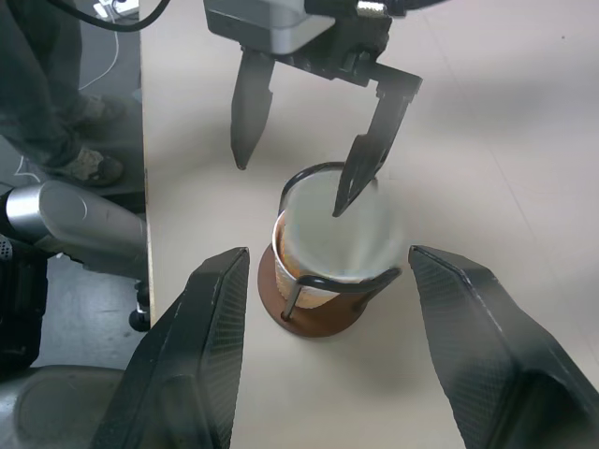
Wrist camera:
lens-to-point [216, 330] distance	6.8 centimetres
lens-to-point [355, 48] distance	16.9 centimetres
lens-to-point [315, 277] distance	21.9 centimetres
